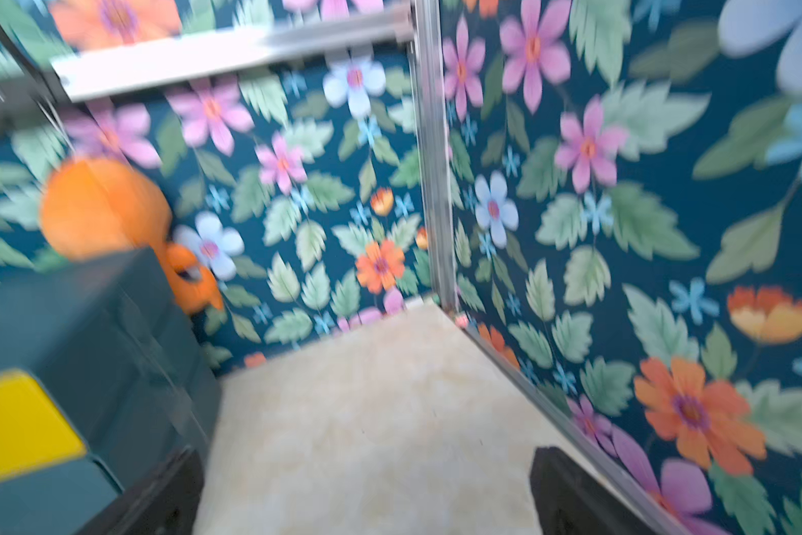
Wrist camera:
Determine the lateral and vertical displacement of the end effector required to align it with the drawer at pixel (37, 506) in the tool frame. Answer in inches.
9.4 in to the left, then 6.6 in down
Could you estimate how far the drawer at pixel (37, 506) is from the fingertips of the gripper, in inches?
11.9 in
